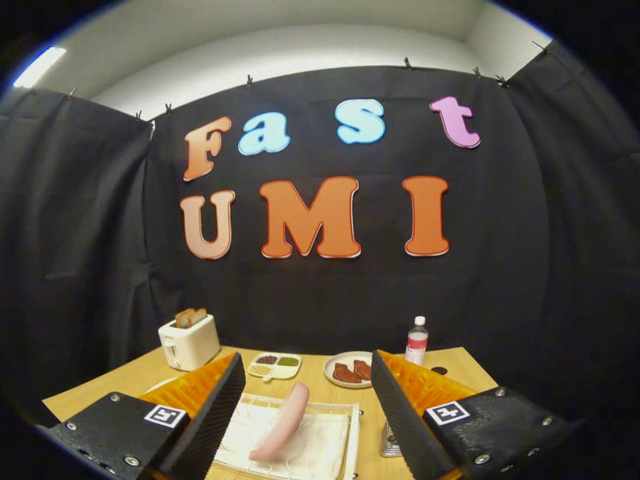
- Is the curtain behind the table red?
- No, the curtain behind the table is black.
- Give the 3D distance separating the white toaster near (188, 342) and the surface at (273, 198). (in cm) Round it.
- About 59 cm, straight-line.
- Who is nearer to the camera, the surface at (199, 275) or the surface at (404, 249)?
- That would be the surface at (404, 249).
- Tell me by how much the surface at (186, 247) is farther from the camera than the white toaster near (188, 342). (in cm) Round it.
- Looks like 35 cm.
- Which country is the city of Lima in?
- Peru
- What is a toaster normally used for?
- It is used for browning slices of bread with heat.
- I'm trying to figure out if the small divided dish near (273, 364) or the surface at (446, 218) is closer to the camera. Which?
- That's the small divided dish near (273, 364).
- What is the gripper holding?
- The gripper is open and doesn't appear to be holding anything.
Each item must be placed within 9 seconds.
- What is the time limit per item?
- 9 seconds
